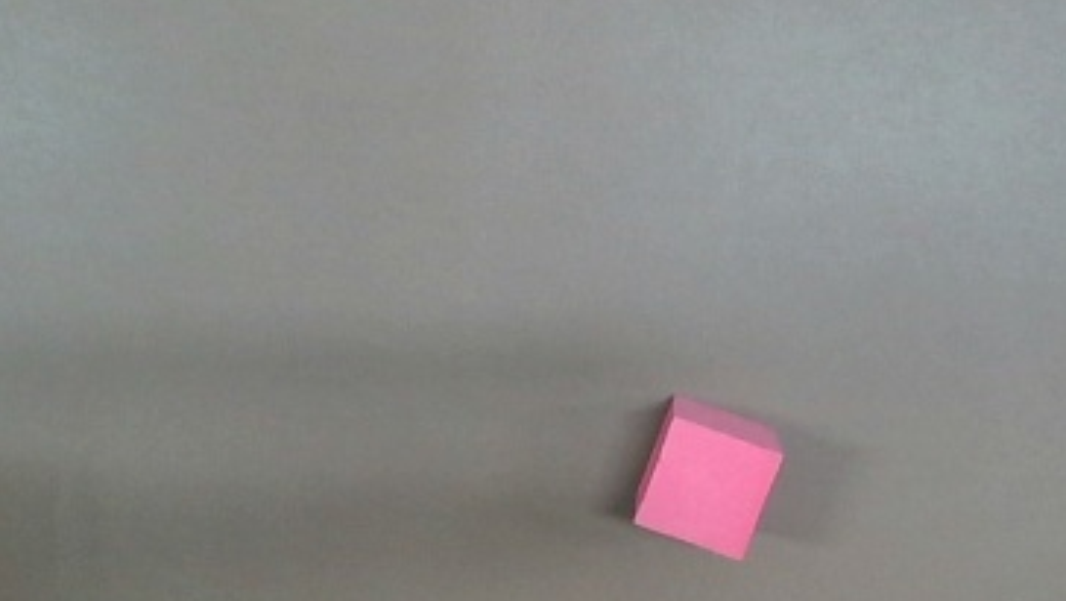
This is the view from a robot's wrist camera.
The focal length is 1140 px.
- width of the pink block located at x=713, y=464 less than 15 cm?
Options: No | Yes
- Yes
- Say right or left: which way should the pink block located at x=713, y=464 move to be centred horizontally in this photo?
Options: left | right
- left
